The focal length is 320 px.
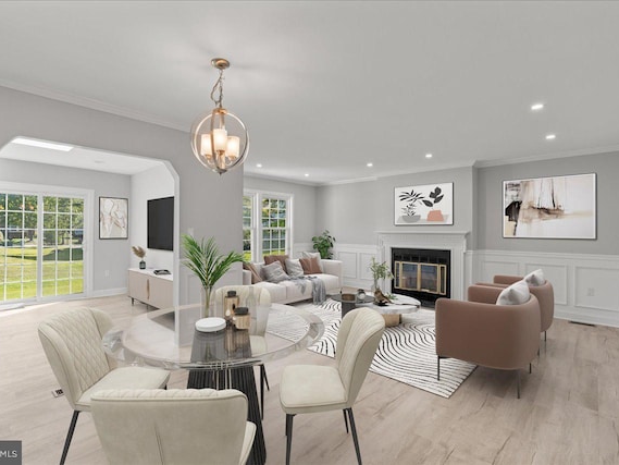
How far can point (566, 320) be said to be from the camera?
199 inches

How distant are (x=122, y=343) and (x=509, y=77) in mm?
3301

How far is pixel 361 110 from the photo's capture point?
10.9 feet

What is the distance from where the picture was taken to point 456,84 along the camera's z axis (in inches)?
108

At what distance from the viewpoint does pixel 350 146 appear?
15.5 ft

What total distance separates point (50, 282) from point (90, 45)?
5.41 meters

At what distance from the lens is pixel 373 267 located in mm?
5005

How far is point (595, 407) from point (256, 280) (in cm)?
433

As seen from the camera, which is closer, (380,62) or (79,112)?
(380,62)

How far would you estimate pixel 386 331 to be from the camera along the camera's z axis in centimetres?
436

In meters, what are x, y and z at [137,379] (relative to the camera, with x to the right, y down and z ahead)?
(-1.05, 0.89, 1.91)

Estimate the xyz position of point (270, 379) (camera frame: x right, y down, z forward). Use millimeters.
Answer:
(-366, 1351, 2956)

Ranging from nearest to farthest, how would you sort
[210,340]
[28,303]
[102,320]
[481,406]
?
[210,340]
[102,320]
[481,406]
[28,303]

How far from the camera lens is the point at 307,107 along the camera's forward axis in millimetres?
3192

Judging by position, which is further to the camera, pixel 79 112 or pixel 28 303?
pixel 28 303

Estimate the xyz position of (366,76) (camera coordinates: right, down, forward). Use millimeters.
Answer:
(441, -1227, 2575)

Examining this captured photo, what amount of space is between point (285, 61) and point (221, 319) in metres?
1.84

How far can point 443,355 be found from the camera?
3.05 m

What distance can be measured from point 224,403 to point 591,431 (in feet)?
8.72

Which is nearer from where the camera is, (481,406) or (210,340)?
(210,340)

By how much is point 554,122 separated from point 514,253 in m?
2.50

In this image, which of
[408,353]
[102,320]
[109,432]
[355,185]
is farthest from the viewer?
[355,185]

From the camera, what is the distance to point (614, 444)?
2.18 metres
